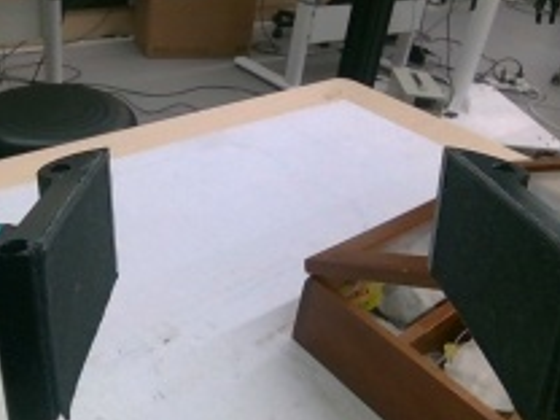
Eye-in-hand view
How far is the point at 523,270 from me, looking through this camera?
A) 4 centimetres
B) 8 centimetres

B) 8 centimetres

How far from the camera would you say the point at 383,114 is?
A) 73 centimetres
B) 118 centimetres

A) 73 centimetres

Estimate, in the real 3D scene, the distance from the point at 224,9 to the point at 224,25.
A) 11 centimetres
B) 8 centimetres

B) 8 centimetres

Camera-to-point at 356,114 range?
A) 36 centimetres
B) 71 centimetres
C) 18 centimetres
D) 9 centimetres

B) 71 centimetres

Where along the depth axis is the point at 224,9, counting from the camera?
A) 436 centimetres
B) 158 centimetres
C) 263 centimetres
D) 725 centimetres

C) 263 centimetres

distance from camera to the point at 224,25?
A) 267 centimetres
B) 1566 centimetres
C) 869 centimetres
D) 482 centimetres

A) 267 centimetres

